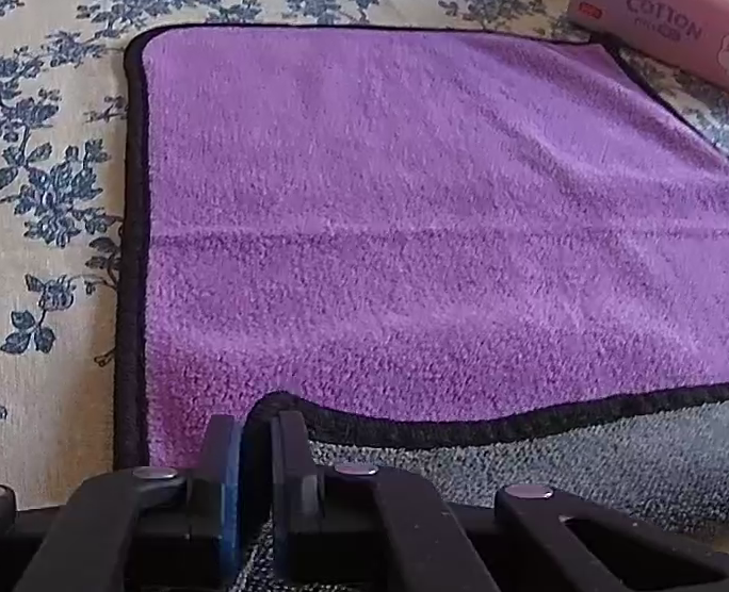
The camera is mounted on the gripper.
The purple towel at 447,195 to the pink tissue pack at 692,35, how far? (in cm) 26.3 cm
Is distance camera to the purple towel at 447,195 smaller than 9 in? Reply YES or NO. NO
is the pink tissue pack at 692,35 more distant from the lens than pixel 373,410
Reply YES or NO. YES
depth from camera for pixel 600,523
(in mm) 90 mm
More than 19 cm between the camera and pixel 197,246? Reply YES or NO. YES
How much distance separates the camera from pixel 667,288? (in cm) 28.3 cm
